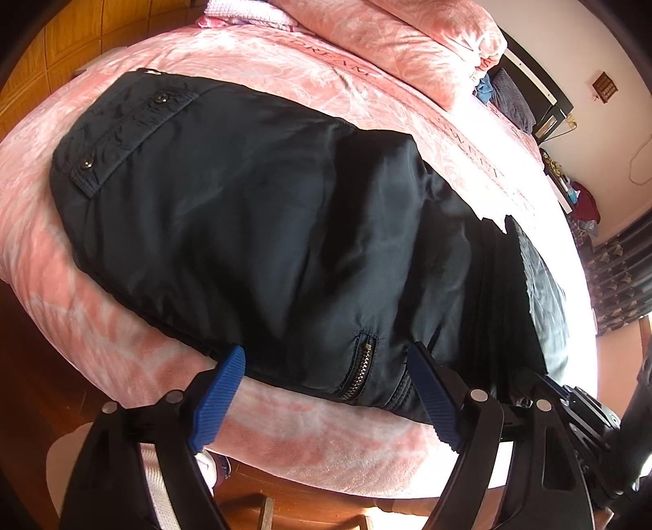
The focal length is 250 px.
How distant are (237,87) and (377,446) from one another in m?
0.32

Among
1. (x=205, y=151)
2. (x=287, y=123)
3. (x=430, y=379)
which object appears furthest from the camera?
(x=287, y=123)

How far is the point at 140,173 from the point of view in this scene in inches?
4.73

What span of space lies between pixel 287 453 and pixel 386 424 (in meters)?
0.07

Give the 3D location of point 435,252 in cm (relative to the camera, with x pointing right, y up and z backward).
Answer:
(8.9, 2.1, -19.0)

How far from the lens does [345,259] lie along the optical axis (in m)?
0.15

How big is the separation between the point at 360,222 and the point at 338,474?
0.17 m

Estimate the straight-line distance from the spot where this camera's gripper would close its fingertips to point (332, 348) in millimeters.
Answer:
7

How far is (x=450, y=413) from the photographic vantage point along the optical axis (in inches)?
2.66

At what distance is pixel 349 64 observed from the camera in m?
0.40

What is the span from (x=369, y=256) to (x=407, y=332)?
5.5cm

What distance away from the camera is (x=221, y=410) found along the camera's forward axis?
0.254 feet

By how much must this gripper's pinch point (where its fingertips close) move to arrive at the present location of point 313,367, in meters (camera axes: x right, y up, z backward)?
(-0.007, -0.014, 0.000)

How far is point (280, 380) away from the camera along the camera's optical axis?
0.427 ft

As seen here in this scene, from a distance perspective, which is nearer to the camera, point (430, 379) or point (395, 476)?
point (430, 379)

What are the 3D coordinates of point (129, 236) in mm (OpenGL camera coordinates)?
(-115, 24, -113)

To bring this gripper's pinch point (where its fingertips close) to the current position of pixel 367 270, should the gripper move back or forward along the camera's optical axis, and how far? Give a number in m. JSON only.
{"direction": "forward", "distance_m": 0.027}

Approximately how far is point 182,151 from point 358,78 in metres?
0.42

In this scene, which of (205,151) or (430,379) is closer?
(430,379)

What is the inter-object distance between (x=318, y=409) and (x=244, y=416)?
4.5cm

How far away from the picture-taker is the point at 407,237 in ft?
0.62

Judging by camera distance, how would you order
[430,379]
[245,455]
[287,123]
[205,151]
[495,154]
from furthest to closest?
[495,154] → [287,123] → [205,151] → [245,455] → [430,379]

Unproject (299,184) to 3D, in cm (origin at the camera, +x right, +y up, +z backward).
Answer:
(-1.8, 6.4, -16.4)

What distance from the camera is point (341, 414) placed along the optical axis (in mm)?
144

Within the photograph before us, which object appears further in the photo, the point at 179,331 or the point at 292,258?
the point at 292,258

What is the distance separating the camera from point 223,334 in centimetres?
12.2

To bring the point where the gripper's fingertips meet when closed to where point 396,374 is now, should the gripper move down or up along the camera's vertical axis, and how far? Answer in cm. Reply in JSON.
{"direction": "down", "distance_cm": 2.4}
